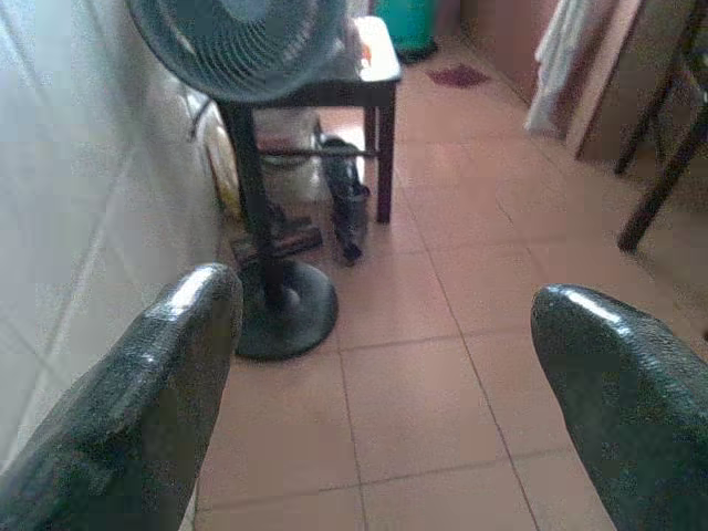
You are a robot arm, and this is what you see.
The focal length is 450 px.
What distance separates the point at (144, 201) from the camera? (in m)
0.612 m

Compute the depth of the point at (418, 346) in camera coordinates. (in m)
0.957 m

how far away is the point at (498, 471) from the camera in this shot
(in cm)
80.2 cm

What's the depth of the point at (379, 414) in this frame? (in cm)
86.2 cm

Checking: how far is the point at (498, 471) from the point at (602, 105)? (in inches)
44.8 in

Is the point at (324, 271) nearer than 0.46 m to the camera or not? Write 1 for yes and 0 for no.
0

